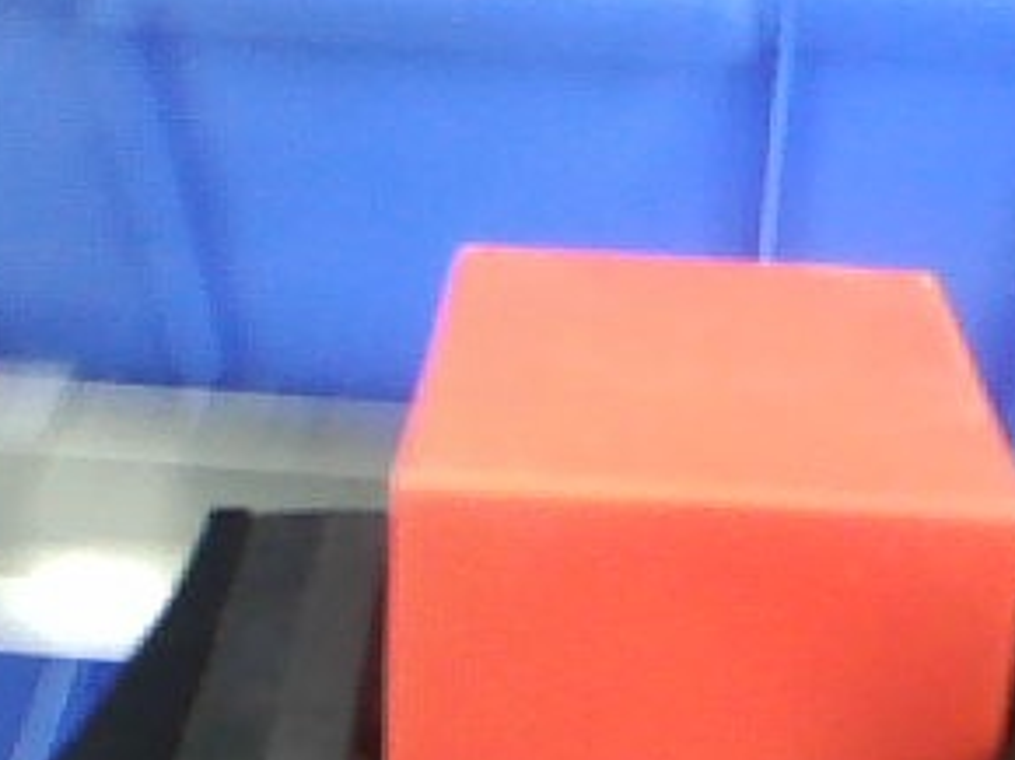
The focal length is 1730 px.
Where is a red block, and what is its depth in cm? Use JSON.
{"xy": [719, 516], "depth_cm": 9.2}
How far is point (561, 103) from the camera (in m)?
0.35
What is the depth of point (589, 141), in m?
0.36
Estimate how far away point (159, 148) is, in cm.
38.2
